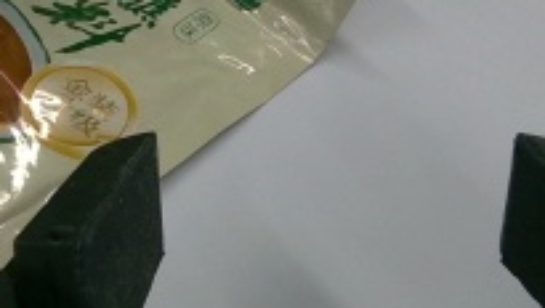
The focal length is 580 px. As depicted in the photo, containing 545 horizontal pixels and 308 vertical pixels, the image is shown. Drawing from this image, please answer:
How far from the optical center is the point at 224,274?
0.15m

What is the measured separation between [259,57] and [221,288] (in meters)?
0.08

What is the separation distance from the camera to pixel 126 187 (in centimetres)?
8.3

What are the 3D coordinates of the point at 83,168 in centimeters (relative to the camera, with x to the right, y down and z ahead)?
(-2.8, 0.2, 8.6)

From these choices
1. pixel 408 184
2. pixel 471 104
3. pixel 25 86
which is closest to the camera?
pixel 25 86

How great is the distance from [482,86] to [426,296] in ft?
0.28

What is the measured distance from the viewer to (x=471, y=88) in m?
0.20

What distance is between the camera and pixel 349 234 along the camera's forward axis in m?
0.16

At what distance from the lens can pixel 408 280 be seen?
0.512 feet

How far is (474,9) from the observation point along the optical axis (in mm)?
224

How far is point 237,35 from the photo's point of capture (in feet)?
0.63

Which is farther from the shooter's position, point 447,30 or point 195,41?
point 447,30

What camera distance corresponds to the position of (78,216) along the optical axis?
72 mm

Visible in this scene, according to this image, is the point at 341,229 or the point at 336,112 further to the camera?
the point at 336,112

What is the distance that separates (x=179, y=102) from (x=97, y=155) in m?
0.08

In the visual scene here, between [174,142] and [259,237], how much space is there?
3.6 cm

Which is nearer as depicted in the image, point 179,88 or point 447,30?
point 179,88

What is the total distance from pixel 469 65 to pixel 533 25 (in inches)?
1.66

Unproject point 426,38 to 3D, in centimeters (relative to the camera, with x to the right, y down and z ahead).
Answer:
(5.7, -4.3, 21.0)

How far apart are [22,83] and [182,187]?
0.05 metres

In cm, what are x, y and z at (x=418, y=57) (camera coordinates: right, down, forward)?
(5.2, -3.5, 20.4)

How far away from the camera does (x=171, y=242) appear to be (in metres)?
0.15

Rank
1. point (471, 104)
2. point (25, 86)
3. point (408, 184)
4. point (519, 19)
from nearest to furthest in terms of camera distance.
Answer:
point (25, 86), point (408, 184), point (471, 104), point (519, 19)
